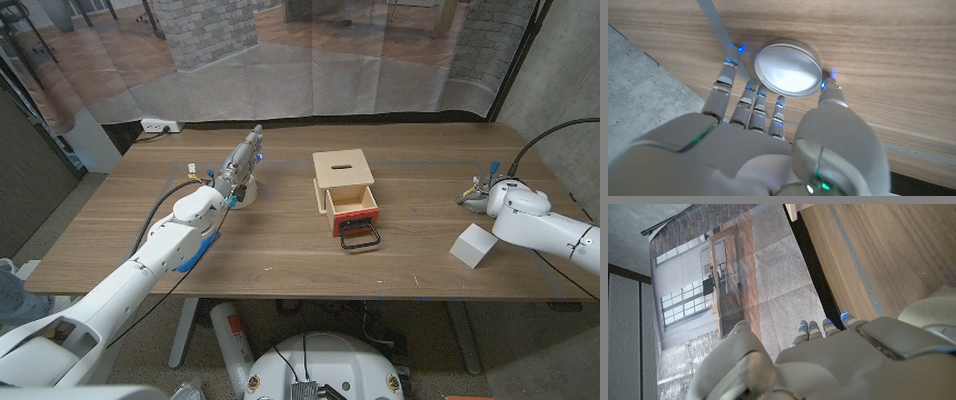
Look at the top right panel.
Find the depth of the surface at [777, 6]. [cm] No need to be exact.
It's 9 cm away.

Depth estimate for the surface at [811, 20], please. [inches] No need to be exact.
Its depth is about 4 in.

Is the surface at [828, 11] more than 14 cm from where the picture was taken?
no

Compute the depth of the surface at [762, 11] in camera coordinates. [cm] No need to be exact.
Its depth is about 10 cm.

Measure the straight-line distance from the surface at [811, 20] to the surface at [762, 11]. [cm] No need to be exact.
Looks like 4 cm.

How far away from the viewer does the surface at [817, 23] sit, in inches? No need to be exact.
Close to 4 in.

